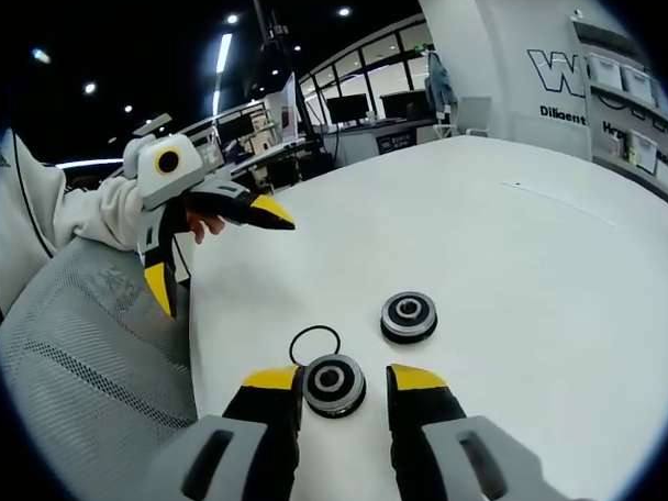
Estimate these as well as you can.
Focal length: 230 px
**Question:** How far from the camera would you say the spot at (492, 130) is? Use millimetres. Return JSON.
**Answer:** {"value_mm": 1559}

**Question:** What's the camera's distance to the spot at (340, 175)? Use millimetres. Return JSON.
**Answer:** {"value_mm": 614}

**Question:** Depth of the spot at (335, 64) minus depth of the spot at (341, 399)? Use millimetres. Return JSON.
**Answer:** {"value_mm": 3641}

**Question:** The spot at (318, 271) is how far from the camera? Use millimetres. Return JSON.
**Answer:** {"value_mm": 261}

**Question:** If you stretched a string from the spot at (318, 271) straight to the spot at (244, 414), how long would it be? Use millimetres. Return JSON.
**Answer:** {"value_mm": 202}

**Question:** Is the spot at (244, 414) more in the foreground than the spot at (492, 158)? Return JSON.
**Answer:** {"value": true}

